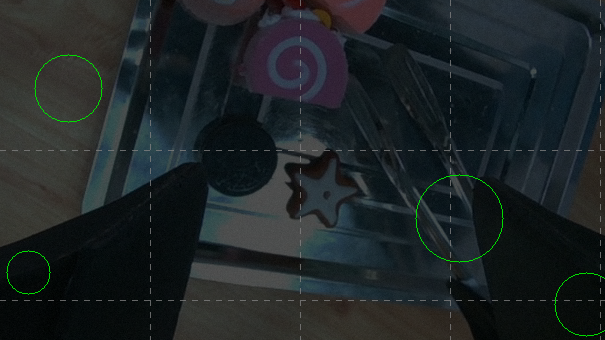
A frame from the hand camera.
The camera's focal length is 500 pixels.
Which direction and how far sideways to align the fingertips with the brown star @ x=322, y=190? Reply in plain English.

That's 1.3 cm to the left.

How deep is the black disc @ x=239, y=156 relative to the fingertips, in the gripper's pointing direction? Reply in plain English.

9.3 cm more.

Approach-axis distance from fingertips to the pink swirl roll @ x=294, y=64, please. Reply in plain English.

12.2 cm from the fingertips.

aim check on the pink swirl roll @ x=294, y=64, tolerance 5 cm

No.

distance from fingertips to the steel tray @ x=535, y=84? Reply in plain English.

That's about 28.7 cm.

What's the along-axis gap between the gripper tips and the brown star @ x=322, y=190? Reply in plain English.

9.1 cm forward.

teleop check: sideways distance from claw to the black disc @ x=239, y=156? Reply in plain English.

It's 6.2 cm to the left.

